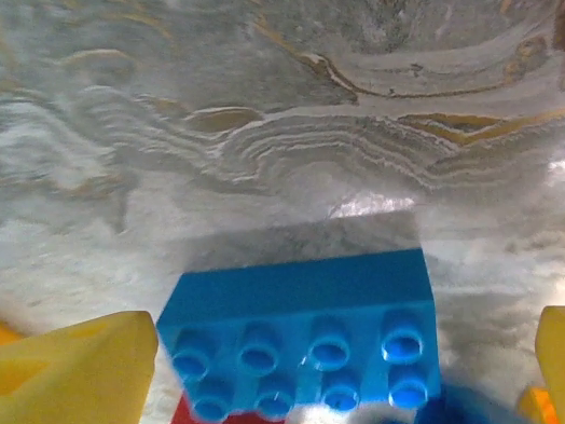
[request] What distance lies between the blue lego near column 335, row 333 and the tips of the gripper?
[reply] 0.2 cm
